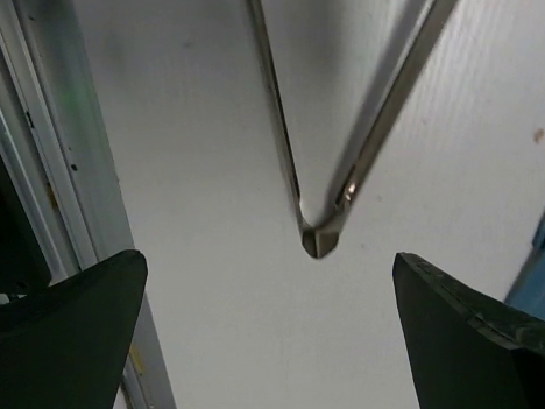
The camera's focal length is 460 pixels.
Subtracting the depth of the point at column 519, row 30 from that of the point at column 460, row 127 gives 0.028m.
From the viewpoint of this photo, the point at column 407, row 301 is 0.135m away.
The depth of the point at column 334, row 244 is 0.260m.
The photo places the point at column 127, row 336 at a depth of 0.139m.
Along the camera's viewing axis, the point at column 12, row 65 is 0.214m out.
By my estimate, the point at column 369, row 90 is 0.202m from the camera.
